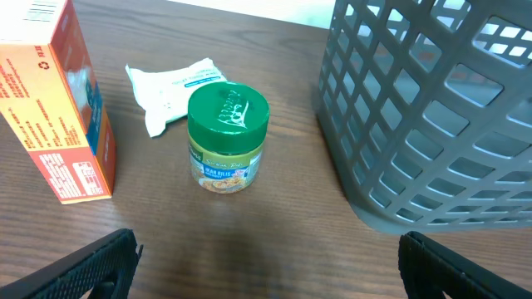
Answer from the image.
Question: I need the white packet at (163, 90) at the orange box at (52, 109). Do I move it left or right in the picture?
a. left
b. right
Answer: a.

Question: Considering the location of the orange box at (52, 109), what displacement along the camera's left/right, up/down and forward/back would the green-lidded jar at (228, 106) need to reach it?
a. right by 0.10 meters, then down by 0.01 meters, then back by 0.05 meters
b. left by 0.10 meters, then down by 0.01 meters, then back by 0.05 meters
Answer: b.

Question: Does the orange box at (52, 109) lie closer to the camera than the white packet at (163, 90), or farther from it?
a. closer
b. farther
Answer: a.

